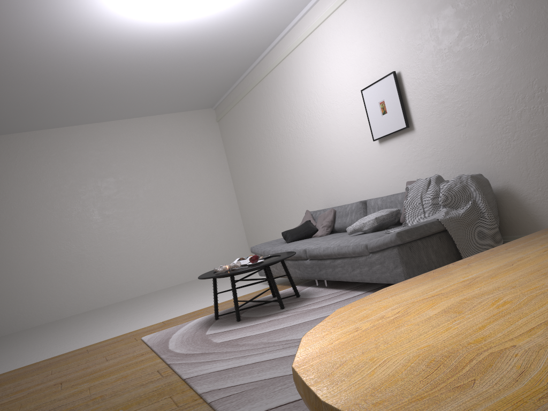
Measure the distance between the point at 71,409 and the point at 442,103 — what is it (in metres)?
3.72

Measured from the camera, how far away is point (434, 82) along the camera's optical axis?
4.31 metres

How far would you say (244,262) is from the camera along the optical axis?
179 inches

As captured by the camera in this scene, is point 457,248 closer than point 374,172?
Yes

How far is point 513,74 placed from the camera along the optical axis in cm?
361

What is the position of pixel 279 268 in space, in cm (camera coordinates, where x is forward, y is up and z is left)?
(543, -71, 16)

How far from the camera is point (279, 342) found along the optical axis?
3.10 meters

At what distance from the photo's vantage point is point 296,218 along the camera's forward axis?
24.2ft

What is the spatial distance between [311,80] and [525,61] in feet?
10.1

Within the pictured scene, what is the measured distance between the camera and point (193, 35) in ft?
19.1

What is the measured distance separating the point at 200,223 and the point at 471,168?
6057 millimetres

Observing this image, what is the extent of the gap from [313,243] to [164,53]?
3.26 meters

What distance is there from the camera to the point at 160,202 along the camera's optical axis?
8888 millimetres

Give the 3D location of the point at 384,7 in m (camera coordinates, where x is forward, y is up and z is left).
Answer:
(4.68, 1.96, -0.90)

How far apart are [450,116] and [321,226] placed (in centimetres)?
199

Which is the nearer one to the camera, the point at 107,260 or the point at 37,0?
the point at 37,0

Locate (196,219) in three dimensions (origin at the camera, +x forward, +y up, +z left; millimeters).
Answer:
(9136, -263, 1866)

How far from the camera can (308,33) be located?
233 inches

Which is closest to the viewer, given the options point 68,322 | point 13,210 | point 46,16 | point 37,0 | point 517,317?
point 517,317

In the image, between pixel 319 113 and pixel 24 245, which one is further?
pixel 24 245

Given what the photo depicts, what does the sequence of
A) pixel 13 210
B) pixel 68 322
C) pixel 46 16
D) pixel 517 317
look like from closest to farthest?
pixel 517 317
pixel 46 16
pixel 68 322
pixel 13 210

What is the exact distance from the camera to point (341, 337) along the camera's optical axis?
1.08ft

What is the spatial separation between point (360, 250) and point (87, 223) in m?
6.08
